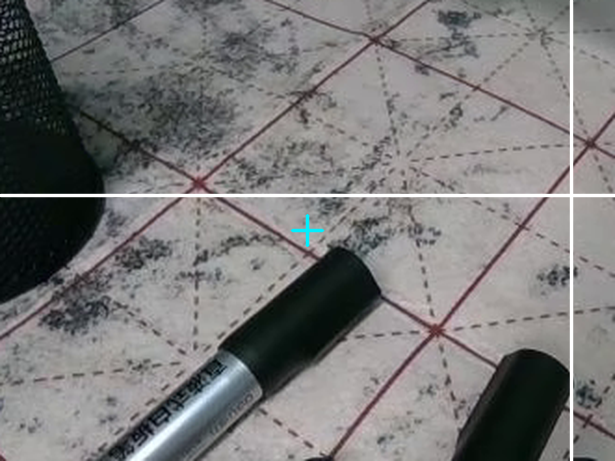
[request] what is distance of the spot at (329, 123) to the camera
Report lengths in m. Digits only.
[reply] 0.277
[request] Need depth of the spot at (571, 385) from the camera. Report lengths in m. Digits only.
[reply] 0.184
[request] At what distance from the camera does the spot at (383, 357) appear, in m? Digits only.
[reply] 0.209
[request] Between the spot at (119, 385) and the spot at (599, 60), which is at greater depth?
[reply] spot at (599, 60)
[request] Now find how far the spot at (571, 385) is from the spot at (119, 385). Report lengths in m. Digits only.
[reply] 0.124
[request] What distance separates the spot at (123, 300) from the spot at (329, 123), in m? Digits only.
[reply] 0.099
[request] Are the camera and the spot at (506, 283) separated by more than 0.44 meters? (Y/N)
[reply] N
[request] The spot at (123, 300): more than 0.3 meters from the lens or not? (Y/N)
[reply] N
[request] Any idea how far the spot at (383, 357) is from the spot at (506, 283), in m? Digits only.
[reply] 0.047
